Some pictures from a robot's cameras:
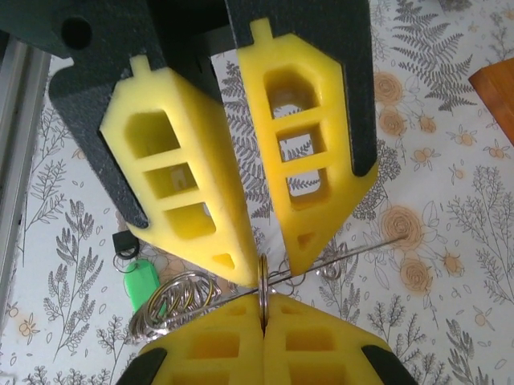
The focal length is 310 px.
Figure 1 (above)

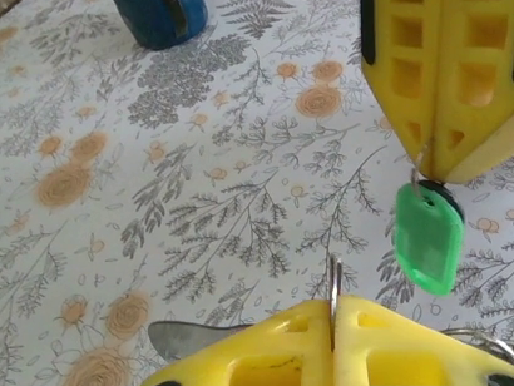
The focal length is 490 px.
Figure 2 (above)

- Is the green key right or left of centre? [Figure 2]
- right
